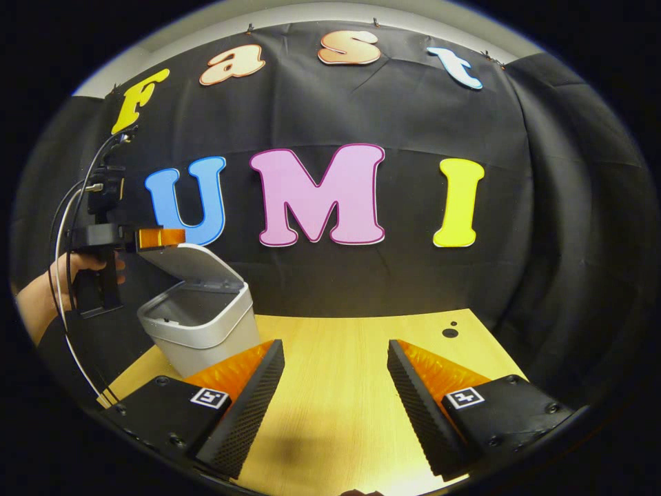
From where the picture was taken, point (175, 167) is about 51.3 cm away.
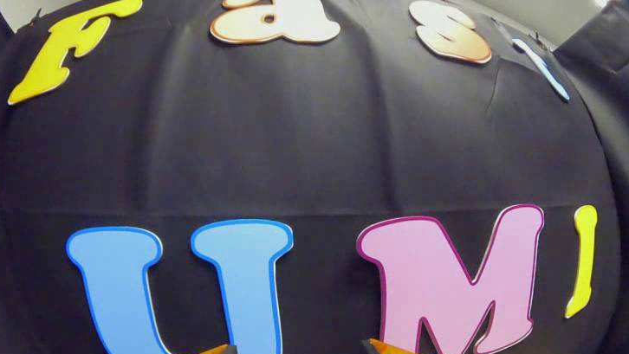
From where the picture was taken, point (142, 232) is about 29.4 cm away.
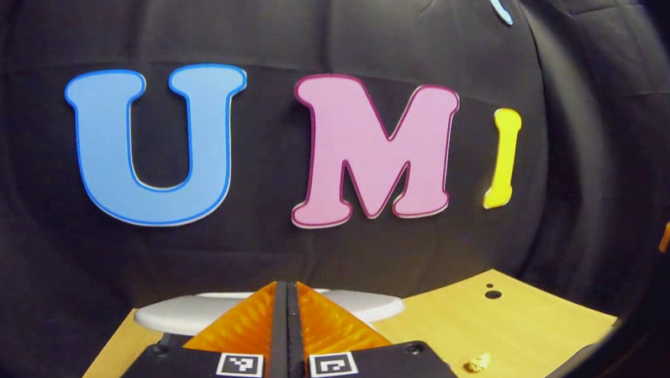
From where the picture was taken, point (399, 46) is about 45.7 cm away.
